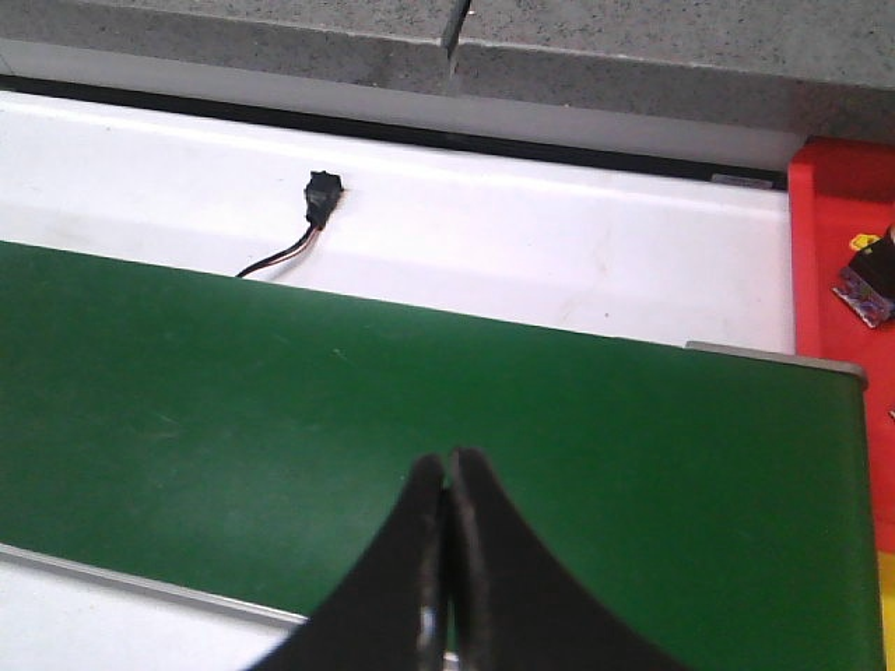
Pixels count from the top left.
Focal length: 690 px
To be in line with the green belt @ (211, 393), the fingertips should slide 11.2cm to the left.
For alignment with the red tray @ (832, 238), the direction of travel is right.
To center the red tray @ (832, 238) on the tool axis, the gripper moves 23.4cm to the right and 3.2cm down.
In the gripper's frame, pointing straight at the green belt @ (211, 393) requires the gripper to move down.
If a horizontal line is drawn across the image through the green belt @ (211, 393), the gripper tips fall below it.
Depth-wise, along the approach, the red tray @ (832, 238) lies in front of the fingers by 32.1cm.
